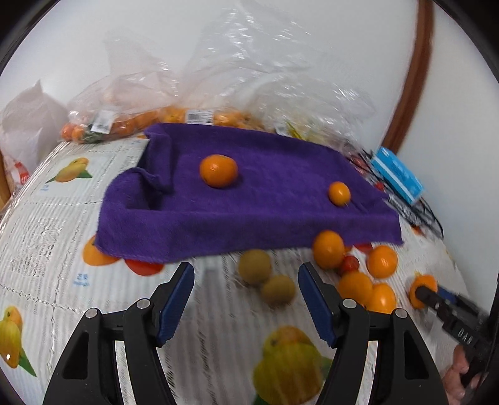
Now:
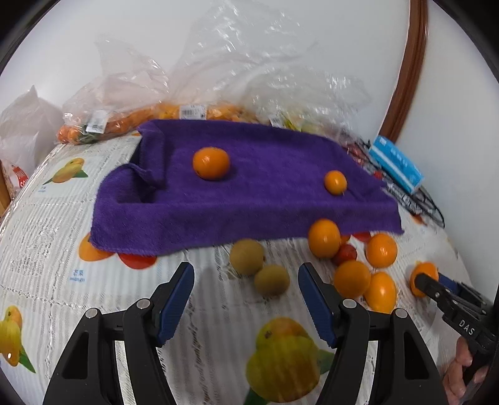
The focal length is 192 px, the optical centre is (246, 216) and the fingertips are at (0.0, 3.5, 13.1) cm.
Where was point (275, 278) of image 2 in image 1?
[281, 289]
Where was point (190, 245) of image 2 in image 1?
[198, 254]
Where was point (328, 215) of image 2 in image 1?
[332, 226]
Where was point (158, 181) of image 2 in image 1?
[166, 186]
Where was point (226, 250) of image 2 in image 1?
[233, 259]
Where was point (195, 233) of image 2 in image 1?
[204, 242]
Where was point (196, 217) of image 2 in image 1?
[206, 226]
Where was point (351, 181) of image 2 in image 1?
[354, 193]
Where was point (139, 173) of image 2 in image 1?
[147, 177]
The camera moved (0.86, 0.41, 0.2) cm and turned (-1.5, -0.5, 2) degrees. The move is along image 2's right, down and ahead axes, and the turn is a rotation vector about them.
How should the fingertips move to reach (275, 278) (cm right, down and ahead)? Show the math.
In image 1: (281, 289)
Lens distortion: too large to triangulate
Estimated depth ≈ 12.7 cm
Right of the camera ≈ 2.0 cm
Down from the camera ≈ 4.3 cm
From the fingertips = (right, down, depth) - fingertips = (2.0, 4.3, 12.7) - (0.0, 3.5, 13.1) = (2.0, 0.8, -0.4) cm
Between the fingers? maybe
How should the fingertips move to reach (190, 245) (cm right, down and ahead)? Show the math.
In image 1: (198, 254)
Lens distortion: small
Corrected for the turn = (198, 254) rotated by (1.5, 0.5, -2) degrees = (201, 250)
Parallax in x = 201 - 190 = 11 px
Pixels from centre = 201 - 246 = -45 px
Depth = (focal length · move right - pixels from centre · move ahead) / parallax = (192 · 0.86 - (-45) · 0.2) / 11 = (165.12 - (-9)) / 11 = 174.12 / 11 = 15.8 cm
Right of the camera = (x - centre x) · depth / focal length = (190 - 246) · 15.8 / 192 = -4.6 cm
Down from the camera = (y - centre y) · depth / focal length = (245 - 216) · 15.8 / 192 = 2.4 cm
From the fingertips = (right, down, depth) - fingertips = (-4.6, 2.4, 15.8) - (0.0, 3.5, 13.1) = (-4.6, -1.1, 2.7) cm
Between the fingers? no
